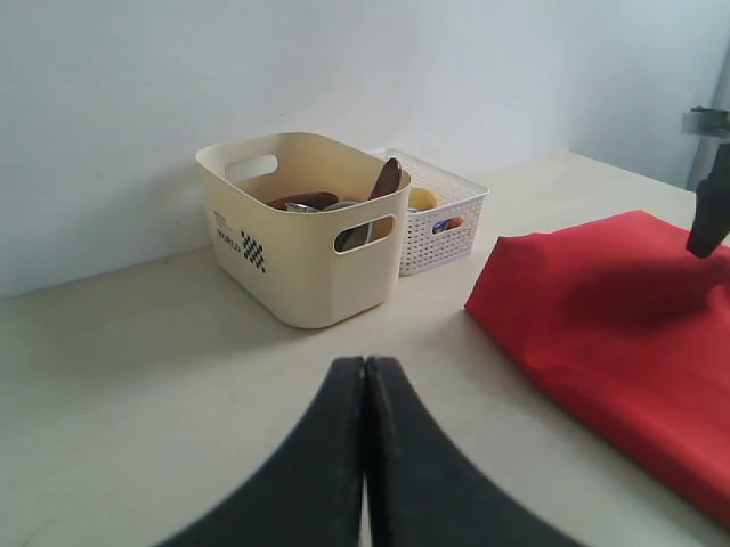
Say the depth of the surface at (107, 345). 0.572m
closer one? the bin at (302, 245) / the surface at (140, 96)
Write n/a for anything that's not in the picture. the bin at (302, 245)
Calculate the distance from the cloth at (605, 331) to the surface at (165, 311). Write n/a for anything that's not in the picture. 0.465m
